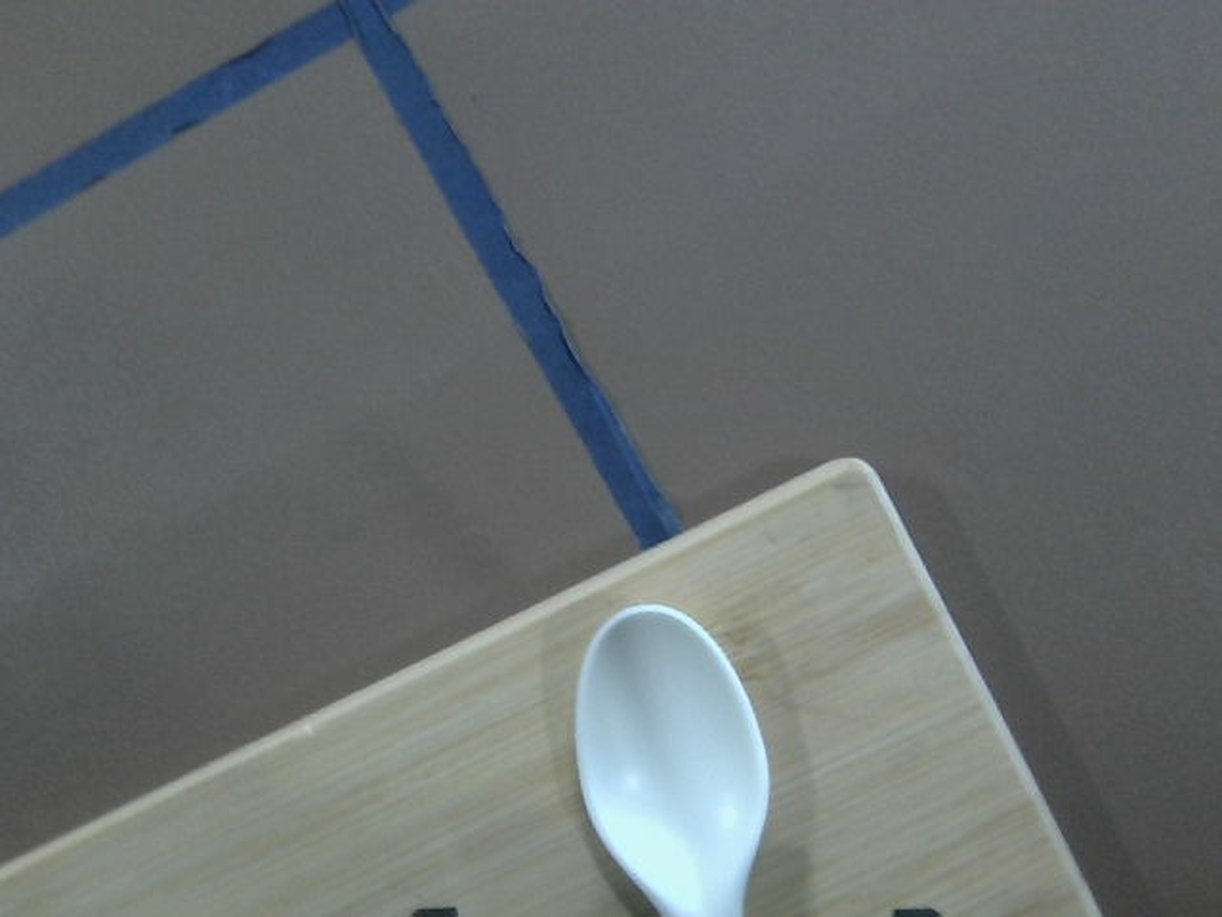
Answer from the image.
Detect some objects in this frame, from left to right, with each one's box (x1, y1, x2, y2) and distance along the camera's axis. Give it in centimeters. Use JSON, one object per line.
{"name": "wooden cutting board", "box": [0, 460, 1098, 917], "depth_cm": 16.6}
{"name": "blue tape", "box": [0, 4, 349, 237], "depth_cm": 20.0}
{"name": "blue tape", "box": [338, 0, 682, 548], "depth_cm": 19.9}
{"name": "white spoon", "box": [575, 606, 769, 917], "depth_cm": 16.0}

